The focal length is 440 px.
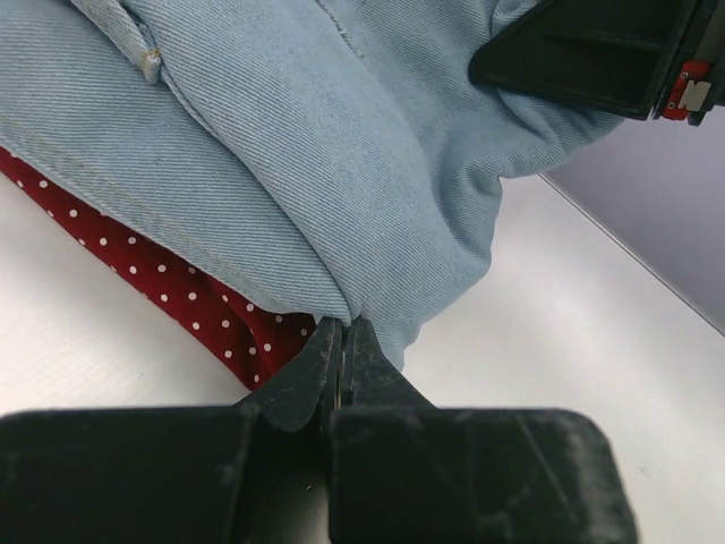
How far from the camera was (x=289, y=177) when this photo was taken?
12.7cm

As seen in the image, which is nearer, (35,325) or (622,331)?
(35,325)

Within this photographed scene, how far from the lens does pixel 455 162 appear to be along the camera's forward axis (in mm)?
189

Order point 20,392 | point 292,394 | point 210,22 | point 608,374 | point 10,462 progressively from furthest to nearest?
point 608,374 > point 20,392 > point 210,22 > point 292,394 > point 10,462

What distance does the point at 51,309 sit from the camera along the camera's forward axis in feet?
0.559

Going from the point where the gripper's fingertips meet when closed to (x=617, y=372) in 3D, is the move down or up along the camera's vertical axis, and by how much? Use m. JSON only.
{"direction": "down", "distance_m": 0.052}

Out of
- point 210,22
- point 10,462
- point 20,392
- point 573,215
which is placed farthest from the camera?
point 573,215

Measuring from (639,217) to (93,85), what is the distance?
0.459 meters

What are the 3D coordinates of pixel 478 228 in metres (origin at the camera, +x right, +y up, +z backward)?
(0.048, 0.019, -0.185)

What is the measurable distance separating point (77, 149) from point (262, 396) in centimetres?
9.9

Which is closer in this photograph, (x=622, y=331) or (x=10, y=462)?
(x=10, y=462)

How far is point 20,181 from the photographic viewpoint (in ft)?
0.604

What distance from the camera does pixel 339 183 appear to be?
13.3 centimetres

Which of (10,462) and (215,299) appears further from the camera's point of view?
(215,299)

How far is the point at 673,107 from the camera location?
15.8 centimetres

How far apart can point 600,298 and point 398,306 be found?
0.257 metres

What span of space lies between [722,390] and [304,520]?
414 millimetres

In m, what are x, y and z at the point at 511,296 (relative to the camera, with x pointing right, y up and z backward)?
(0.098, -0.015, -0.293)

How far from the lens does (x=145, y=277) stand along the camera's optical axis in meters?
0.184

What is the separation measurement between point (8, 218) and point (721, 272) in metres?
0.546

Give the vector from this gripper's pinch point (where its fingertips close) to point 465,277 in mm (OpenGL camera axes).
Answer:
(45, 15, -21)

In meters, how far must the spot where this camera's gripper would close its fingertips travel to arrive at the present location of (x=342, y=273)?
0.023

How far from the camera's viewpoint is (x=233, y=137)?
0.405 ft

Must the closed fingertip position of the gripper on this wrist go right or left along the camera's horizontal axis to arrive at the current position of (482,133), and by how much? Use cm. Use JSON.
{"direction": "right", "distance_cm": 5.8}

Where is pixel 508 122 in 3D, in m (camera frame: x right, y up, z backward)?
(0.064, 0.067, -0.195)

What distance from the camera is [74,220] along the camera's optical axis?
18.3 centimetres

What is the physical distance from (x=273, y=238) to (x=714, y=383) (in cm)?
38.9
